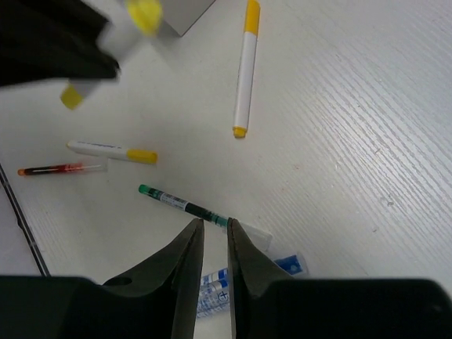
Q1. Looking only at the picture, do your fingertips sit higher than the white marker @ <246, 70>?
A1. No.

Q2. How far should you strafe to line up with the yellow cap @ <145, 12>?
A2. 0.026 meters left to line up with the yellow cap @ <145, 12>.

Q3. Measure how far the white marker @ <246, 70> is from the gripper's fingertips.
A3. About 0.178 meters straight-line.

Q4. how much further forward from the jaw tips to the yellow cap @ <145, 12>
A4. Approx. 0.047 meters.

